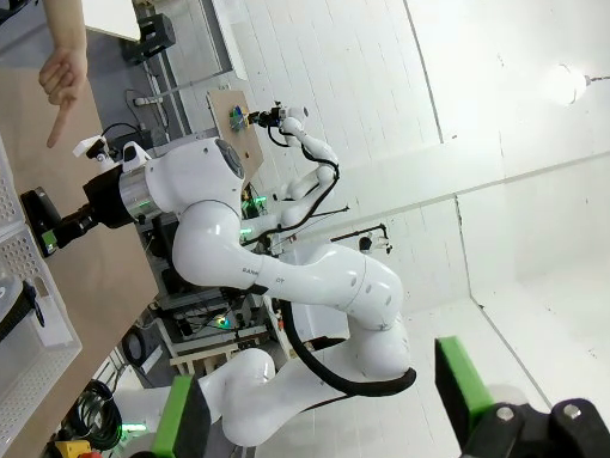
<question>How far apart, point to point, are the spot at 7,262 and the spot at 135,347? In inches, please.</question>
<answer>about 79.8 inches</answer>
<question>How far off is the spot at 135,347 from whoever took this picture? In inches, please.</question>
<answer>about 94.0 inches</answer>
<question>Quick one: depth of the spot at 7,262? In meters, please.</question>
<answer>about 0.552 meters</answer>
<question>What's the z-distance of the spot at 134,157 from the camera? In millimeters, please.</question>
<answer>about 635 millimeters</answer>
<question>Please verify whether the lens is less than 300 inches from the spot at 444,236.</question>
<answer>yes</answer>
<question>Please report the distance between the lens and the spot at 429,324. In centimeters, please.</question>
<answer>about 457.3 centimeters</answer>
